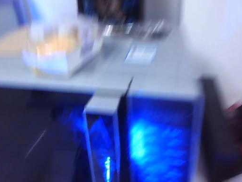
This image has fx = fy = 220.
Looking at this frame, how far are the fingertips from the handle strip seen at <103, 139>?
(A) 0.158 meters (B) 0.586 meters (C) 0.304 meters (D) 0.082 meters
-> (A)
